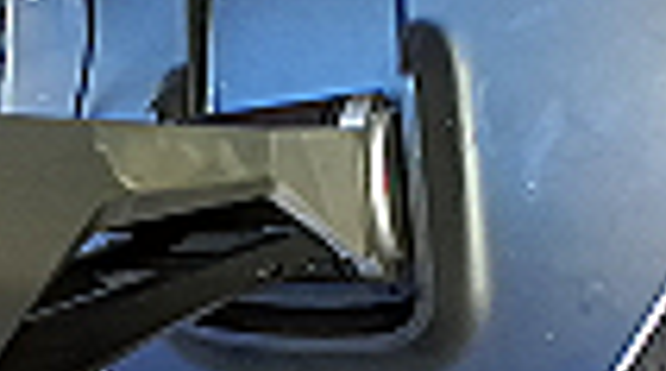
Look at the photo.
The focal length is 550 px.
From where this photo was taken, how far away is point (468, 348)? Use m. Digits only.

0.391

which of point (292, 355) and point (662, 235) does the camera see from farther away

point (292, 355)

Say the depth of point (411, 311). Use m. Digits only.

0.397

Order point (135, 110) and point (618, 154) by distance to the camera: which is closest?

point (618, 154)

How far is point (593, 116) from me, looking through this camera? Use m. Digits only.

0.373

